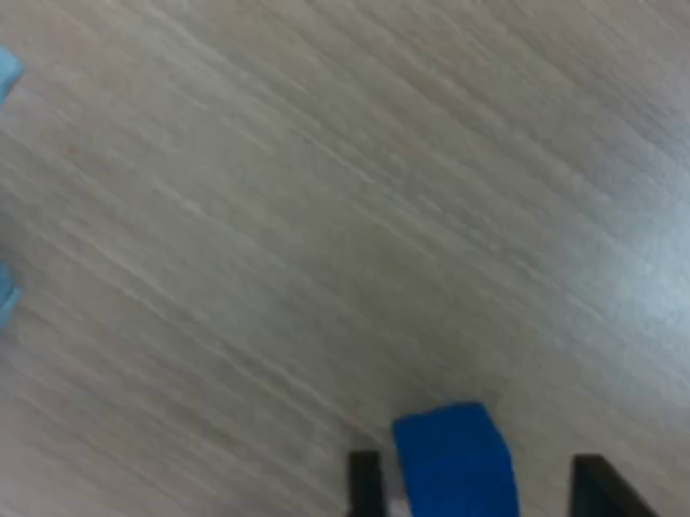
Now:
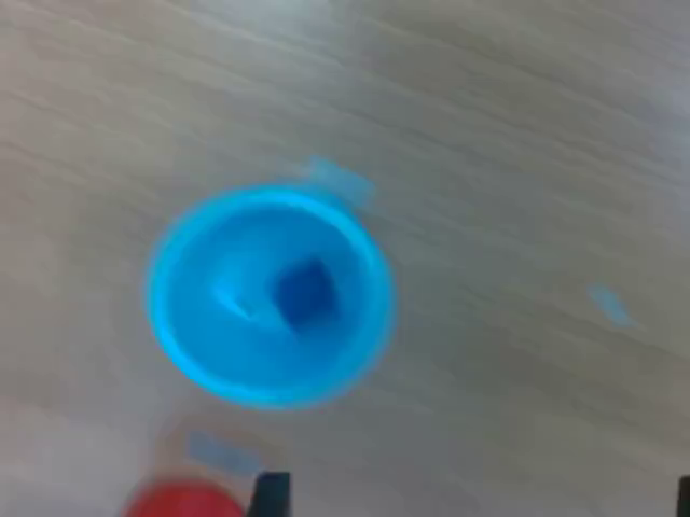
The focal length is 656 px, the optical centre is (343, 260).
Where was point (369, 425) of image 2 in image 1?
out of view
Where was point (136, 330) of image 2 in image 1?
out of view
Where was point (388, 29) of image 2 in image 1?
out of view
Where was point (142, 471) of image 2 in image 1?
out of view
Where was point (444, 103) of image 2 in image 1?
out of view
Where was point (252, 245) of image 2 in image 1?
out of view
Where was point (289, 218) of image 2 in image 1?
out of view
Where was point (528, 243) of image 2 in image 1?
[336, 295]
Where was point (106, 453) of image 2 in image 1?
out of view
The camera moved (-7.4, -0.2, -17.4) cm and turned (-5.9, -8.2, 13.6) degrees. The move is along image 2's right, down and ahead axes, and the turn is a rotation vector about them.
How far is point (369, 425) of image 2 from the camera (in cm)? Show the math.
Same point in image 1: out of view, so can't triangulate
Depth by eye ≈ 38.1 cm
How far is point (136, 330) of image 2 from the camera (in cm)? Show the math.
Same point in image 1: out of view, so can't triangulate
Depth by eye ≈ 36.3 cm
